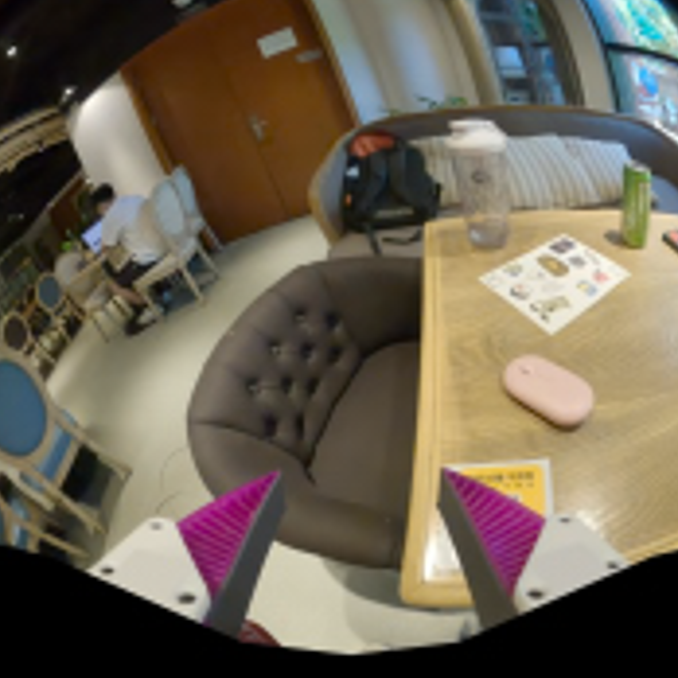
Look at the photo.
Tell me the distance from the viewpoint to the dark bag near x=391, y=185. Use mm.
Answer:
1187 mm.
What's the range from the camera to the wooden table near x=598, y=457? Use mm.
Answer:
234 mm.
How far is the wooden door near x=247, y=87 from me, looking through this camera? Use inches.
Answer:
91 in.
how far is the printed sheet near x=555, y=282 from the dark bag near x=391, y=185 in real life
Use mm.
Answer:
930 mm.
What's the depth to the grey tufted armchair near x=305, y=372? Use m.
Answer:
0.70 m.
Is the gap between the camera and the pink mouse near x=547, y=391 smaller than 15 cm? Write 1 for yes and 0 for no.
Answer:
0
